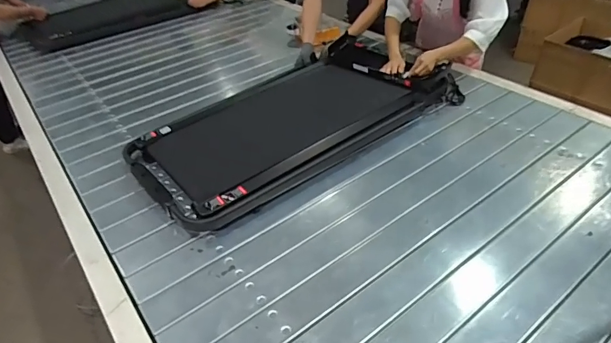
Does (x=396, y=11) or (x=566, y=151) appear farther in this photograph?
(x=396, y=11)

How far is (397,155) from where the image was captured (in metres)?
1.362

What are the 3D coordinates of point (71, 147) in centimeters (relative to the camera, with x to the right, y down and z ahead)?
(-81.8, -8.2, 147.9)

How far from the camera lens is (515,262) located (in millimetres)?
1029

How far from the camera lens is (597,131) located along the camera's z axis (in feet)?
4.677

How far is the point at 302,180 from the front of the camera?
1.250 metres

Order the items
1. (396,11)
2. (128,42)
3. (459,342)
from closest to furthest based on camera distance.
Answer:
(459,342) → (396,11) → (128,42)

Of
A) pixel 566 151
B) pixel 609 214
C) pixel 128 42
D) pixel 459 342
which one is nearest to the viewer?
pixel 459 342

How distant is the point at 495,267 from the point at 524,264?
7.3 centimetres

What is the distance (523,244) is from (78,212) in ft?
4.040

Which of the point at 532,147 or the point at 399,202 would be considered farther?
the point at 532,147

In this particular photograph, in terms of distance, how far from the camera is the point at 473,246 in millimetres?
1067

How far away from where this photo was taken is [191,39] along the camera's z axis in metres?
2.573

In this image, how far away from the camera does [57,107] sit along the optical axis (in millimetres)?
1749

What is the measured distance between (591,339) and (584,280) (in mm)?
168

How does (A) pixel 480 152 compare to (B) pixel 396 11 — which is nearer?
(A) pixel 480 152

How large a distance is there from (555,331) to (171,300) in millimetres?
838

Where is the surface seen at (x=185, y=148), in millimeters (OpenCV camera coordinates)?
(-404, -78, 1430)

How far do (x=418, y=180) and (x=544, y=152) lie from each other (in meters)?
0.471

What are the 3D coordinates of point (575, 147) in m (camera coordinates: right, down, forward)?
(0.865, -0.076, 1.358)

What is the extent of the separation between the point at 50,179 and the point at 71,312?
2.350ft

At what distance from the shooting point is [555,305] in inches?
36.21

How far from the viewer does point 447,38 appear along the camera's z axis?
1.737 meters
